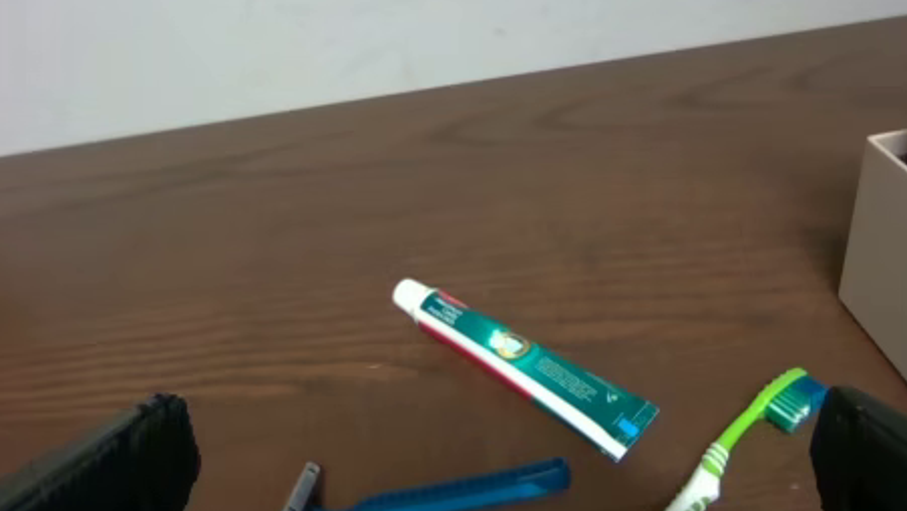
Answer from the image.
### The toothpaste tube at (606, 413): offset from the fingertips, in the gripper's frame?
5.1 centimetres right, then 13.3 centimetres down, then 13.6 centimetres forward.

